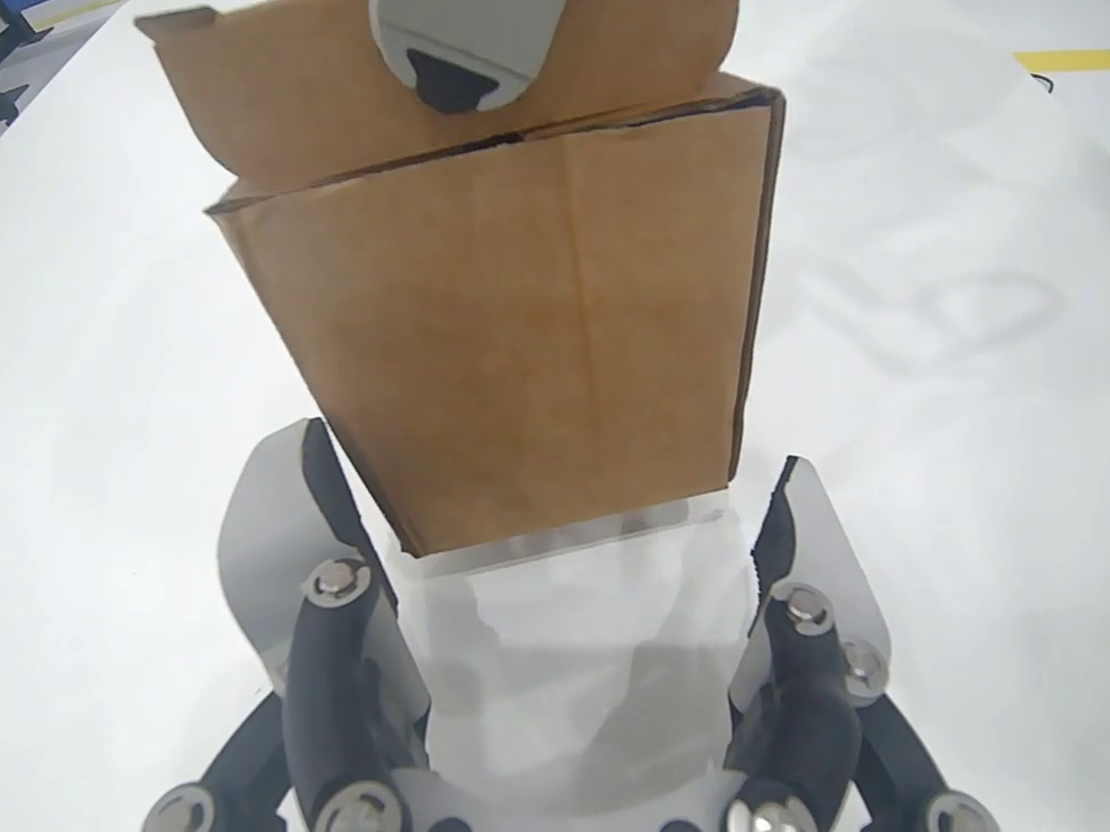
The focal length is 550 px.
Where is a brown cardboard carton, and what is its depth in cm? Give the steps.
Location: (514, 306)
Edges: (257, 293), (772, 179)
Size in pixels = √((772 − 257)² + (293 − 179)²) = 527 px
Physical size ≈ 8.7 cm
Distance = focal length × physical size / size in pixels = 550 × 8.7 / 527 = 9.1 cm
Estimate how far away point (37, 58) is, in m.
2.22
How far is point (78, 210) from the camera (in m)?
0.27
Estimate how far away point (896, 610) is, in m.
0.14
